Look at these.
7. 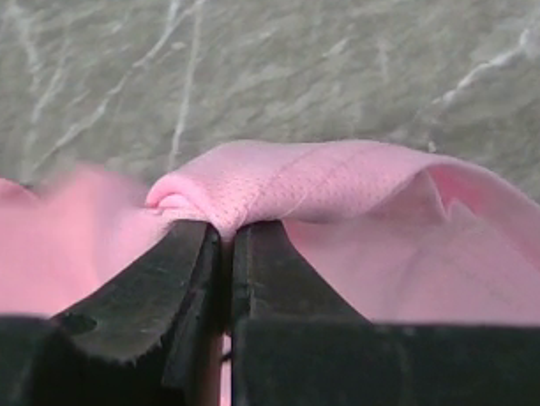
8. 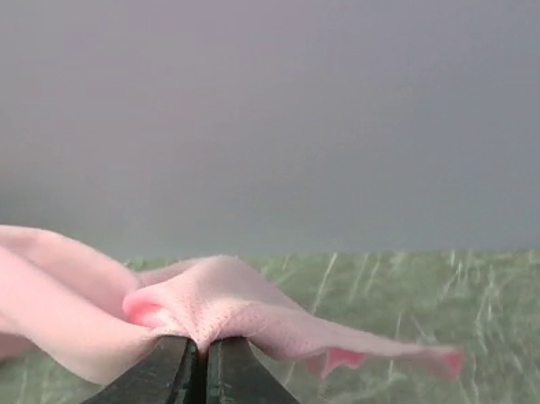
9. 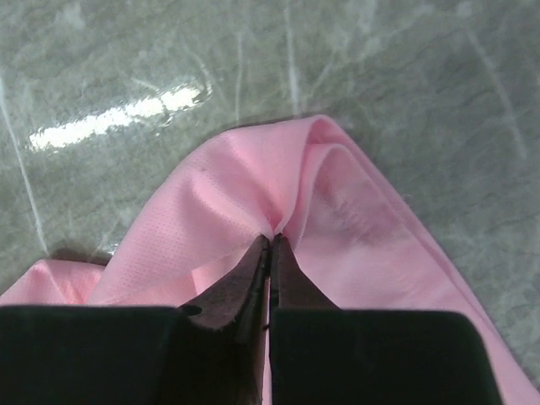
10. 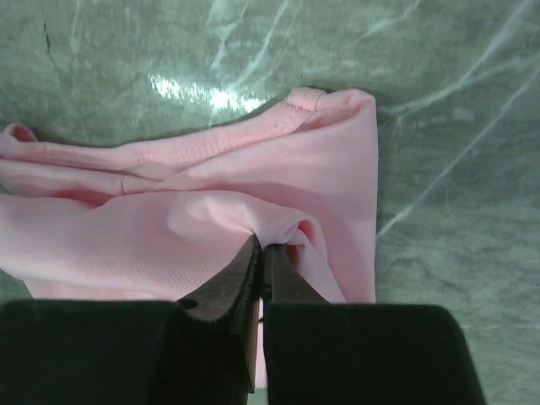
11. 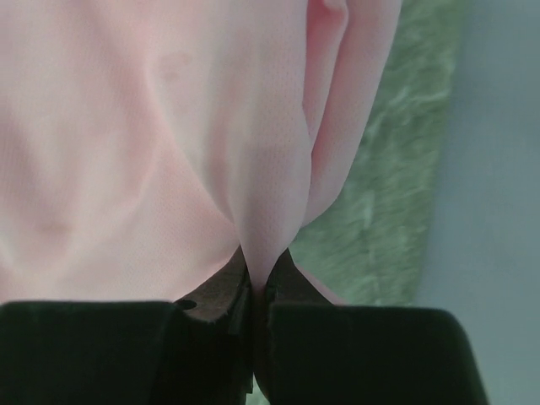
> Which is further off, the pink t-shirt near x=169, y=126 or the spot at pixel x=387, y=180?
spot at pixel x=387, y=180
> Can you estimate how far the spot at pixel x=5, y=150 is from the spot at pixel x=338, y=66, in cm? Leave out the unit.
15.8
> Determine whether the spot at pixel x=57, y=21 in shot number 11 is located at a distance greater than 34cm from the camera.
No.
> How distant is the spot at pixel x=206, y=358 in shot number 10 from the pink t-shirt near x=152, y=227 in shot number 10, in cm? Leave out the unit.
13.0
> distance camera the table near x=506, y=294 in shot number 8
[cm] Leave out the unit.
70.8
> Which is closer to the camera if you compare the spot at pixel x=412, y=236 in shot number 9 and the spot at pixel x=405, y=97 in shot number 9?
spot at pixel x=405, y=97 in shot number 9
